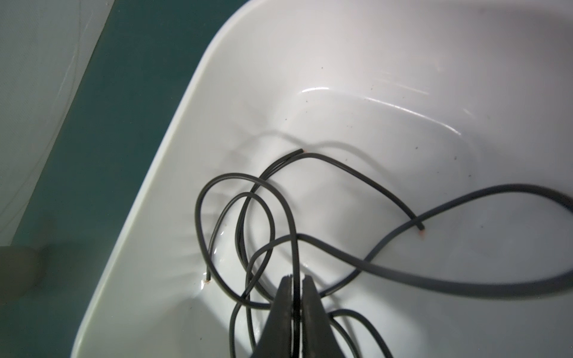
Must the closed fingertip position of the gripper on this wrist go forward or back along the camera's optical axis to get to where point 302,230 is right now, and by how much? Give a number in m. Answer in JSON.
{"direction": "forward", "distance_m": 0.036}

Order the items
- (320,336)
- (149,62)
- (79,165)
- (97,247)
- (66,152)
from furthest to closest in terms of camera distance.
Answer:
1. (66,152)
2. (79,165)
3. (149,62)
4. (97,247)
5. (320,336)

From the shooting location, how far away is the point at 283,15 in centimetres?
9.9

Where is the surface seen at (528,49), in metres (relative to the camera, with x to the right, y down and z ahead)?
(0.072, -0.036, 0.062)

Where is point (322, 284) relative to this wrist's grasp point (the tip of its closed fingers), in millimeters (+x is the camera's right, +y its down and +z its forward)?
(17, 13, 26)

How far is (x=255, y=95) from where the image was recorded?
5.05 inches

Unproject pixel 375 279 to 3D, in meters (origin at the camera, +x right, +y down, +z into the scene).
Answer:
(0.043, 0.054, 0.109)

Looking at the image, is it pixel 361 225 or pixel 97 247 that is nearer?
pixel 361 225

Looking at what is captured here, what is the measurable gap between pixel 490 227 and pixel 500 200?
0.49 inches

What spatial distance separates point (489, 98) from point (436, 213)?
52mm

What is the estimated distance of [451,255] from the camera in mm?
95

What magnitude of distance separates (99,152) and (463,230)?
0.36 m

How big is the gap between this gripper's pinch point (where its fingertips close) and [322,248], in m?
0.03

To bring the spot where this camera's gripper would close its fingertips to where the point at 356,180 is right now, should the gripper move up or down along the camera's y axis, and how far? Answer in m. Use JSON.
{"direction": "up", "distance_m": 0.046}

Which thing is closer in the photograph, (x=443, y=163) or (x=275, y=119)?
(x=443, y=163)

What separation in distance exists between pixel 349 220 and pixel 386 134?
52mm

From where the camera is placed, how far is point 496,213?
0.09 m

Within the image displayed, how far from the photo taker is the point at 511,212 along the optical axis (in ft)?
0.29

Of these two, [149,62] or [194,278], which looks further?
[149,62]

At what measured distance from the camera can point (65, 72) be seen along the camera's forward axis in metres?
0.32

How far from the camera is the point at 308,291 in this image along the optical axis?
0.265 ft

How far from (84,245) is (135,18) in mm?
278

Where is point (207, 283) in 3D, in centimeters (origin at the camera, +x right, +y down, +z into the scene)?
(-6.7, 7.9, 15.2)

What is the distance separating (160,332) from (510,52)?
0.726 ft

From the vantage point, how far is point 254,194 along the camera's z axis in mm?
145

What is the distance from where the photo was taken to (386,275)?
4.15 inches

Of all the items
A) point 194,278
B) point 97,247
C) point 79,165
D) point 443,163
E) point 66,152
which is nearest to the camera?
point 443,163
